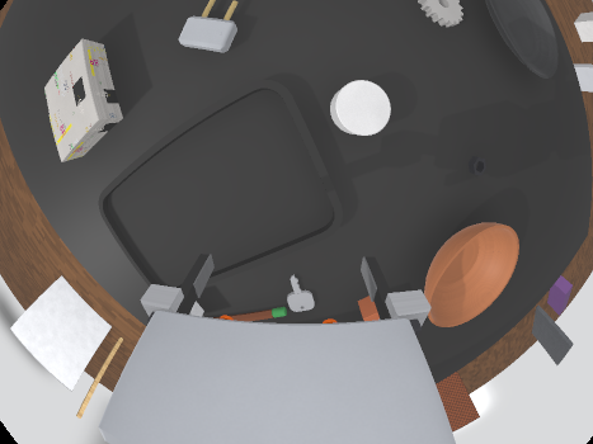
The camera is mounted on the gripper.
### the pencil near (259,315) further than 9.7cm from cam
yep

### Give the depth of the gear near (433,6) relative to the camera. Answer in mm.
The gear near (433,6) lies at roughly 97mm from the camera.

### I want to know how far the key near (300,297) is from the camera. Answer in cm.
The camera sees the key near (300,297) at a depth of 21cm.

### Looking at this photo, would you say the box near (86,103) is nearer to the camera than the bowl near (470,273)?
yep

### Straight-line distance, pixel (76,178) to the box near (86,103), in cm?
As the crow flies, pixel (76,178) to the box near (86,103) is 10cm.

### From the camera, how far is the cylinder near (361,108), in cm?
The z-distance from the camera to the cylinder near (361,108) is 12cm.

